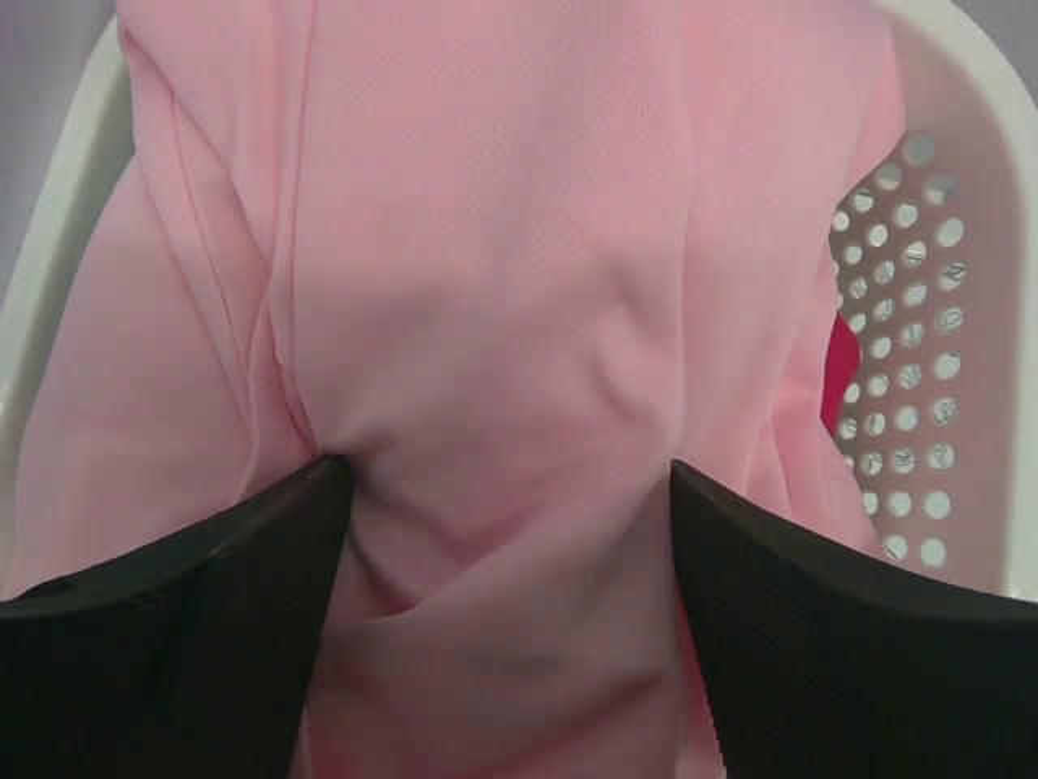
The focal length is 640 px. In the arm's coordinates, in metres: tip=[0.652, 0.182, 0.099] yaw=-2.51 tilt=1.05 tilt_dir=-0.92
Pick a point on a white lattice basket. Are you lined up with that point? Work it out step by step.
White lattice basket: at (925, 374)
Where the gripper would land if lowered straight down: (500, 472)
Gap right in the image ≈ 0.108 m
Gap up in the image ≈ 0.026 m
Image right, in the arm's axes = (cos(yaw), sin(yaw)) = (cos(-2.51), sin(-2.51)) = (-0.807, -0.590)
Image up, in the arm's axes = (-sin(yaw), cos(yaw)) = (0.590, -0.807)
Move = gap right × image right + gap up × image up = 0.108 × (-0.807, -0.590) + 0.026 × (0.590, -0.807) = (-0.072, -0.085) m
Goal = tip + move = (0.652, 0.182) + (-0.072, -0.085) = (0.580, 0.097) m
Length of the move = √((-0.072)² + (-0.085)²) = 0.111 m
Lined up (within 0.02 m)? 0.111 ≥ 0.02, so no
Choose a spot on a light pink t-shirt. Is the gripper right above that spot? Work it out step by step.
Light pink t-shirt: at (487, 292)
Where the gripper would land if lowered straight down: (500, 472)
Gap right in the image ≈ -0.002 m
Gap up in the image ≈ 0.031 m
Image right, in the arm's axes = (cos(yaw), sin(yaw)) = (cos(-2.51), sin(-2.51)) = (-0.807, -0.590)
Image up, in the arm's axes = (-sin(yaw), cos(yaw)) = (0.590, -0.807)
Move = gap right × image right + gap up × image up = -0.002 × (-0.807, -0.590) + 0.031 × (0.590, -0.807) = (0.020, -0.024) m
Goal = tip + move = (0.652, 0.182) + (0.020, -0.024) = (0.672, 0.158) m
Length of the move = √(0.020² + (-0.024)²) = 0.031 m
Lined up (within 0.02 m)? 0.031 ≥ 0.02, so no
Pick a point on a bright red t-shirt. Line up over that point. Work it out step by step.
Bright red t-shirt: at (837, 378)
Where the gripper would land if lowered straight down: (500, 472)
Gap right in the image ≈ 0.095 m
Gap up in the image ≈ 0.028 m
Image right, in the arm's axes = (cos(yaw), sin(yaw)) = (cos(-2.51), sin(-2.51)) = (-0.807, -0.590)
Image up, in the arm's axes = (-sin(yaw), cos(yaw)) = (0.590, -0.807)
Move = gap right × image right + gap up × image up = 0.095 × (-0.807, -0.590) + 0.028 × (0.590, -0.807) = (-0.060, -0.079) m
Goal = tip + move = (0.652, 0.182) + (-0.060, -0.079) = (0.592, 0.103) m
Length of the move = √((-0.060)² + (-0.079)²) = 0.099 m
Lined up before the move (within 0.02 m)? 0.099 ≥ 0.02, so no
